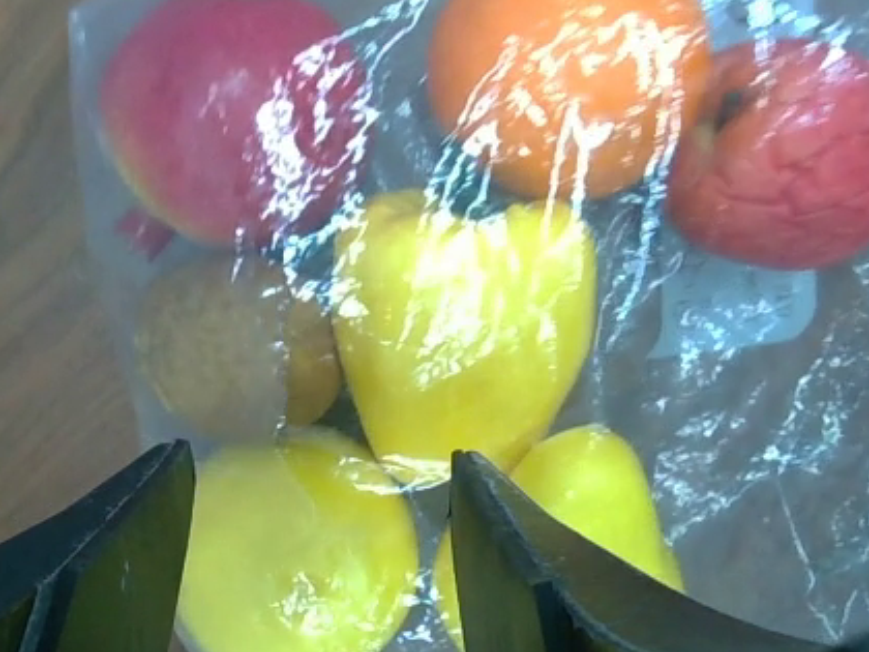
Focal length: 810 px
Which is horizontally closer to the image's left edge, the red fruit @ [236, 87] or the orange ball @ [567, 56]?
Answer: the red fruit
If I flick the red fruit @ [236, 87] sideways toward whichever left-or-right border of the image is closest, does it go left or right?
Answer: left
